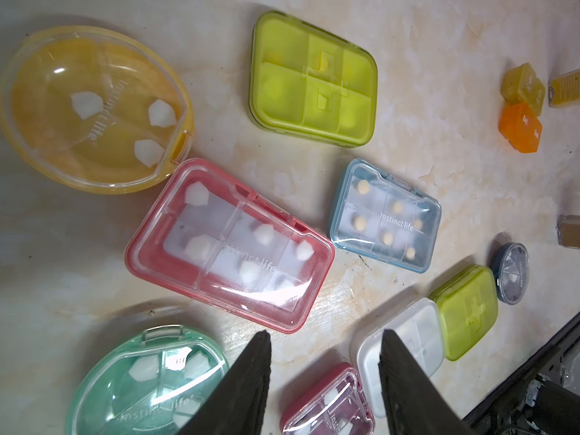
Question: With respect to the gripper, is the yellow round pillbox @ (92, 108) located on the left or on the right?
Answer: I'd say left.

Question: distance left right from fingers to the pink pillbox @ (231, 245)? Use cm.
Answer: 5.4 cm to the left, roughly.

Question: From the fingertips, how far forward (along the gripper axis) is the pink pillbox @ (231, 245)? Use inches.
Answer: 2.4 in ahead.

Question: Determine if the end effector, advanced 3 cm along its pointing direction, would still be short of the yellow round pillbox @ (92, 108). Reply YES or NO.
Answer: YES.

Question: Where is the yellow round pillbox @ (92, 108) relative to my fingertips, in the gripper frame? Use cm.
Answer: It's 11.6 cm to the left, 7.6 cm up and 7.0 cm forward.

